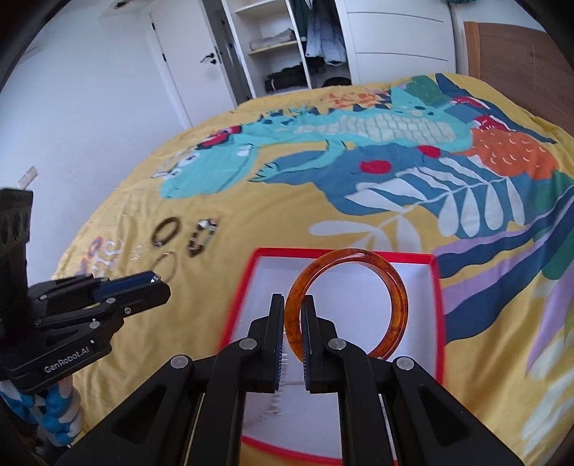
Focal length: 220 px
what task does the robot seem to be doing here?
Picking up or placing bangles
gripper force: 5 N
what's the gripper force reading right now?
5 N
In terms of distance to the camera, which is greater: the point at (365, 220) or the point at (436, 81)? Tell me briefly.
Farther: the point at (436, 81)
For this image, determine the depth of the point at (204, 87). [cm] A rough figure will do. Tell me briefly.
Approximately 150cm.
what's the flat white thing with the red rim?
It looks like a shallow tray or a small whiteboard.
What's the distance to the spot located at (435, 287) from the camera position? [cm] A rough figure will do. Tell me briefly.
Estimated at 18cm.
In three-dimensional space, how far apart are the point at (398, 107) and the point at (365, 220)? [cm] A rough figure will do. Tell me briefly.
Estimated: 59cm.
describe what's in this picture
A gripper holds a glossy brown ring over a red-rimmed white tray on a bed with a colorful patterned cover, with another robot arm at the left and an open wardrobe behind.
